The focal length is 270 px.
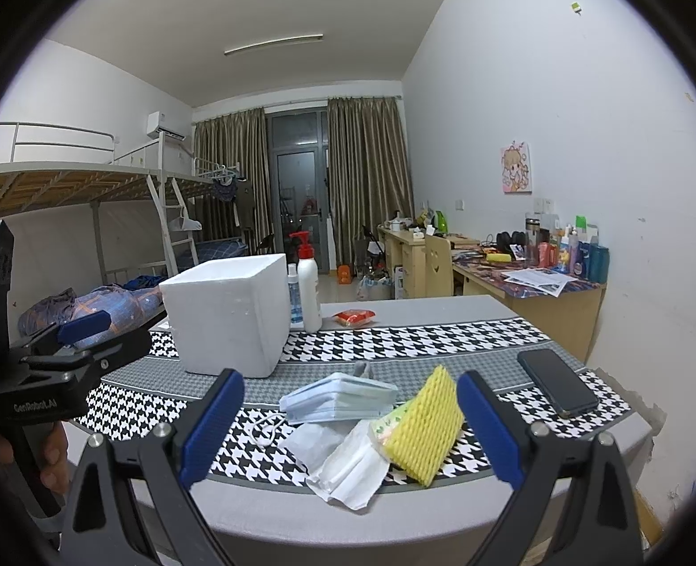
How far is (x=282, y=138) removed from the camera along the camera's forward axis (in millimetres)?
3722

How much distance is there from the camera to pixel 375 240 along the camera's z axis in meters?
3.469

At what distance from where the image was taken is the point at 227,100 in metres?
3.335

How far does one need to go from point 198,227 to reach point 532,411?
2.302 metres

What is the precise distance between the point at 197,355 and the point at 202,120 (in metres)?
4.613

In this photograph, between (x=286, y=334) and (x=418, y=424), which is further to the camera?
(x=286, y=334)

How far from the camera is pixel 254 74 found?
109.90 inches

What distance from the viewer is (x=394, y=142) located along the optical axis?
11.837 ft

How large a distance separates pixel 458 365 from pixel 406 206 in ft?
12.237

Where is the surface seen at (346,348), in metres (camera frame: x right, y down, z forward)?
(-0.003, 0.116, 0.473)

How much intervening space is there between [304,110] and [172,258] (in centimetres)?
312.9

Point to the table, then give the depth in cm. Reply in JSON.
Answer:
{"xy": [438, 311], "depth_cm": 61.9}

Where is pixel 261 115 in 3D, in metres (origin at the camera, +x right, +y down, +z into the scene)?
(-1.315, -2.561, 3.427)

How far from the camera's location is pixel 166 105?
103.06 inches

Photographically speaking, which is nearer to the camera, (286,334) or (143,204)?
(286,334)

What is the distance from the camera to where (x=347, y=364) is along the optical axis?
1.389ft

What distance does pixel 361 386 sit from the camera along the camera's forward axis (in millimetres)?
278

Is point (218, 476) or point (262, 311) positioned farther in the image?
point (262, 311)

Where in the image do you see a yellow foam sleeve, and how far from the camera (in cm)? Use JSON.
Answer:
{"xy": [427, 431], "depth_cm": 22.5}
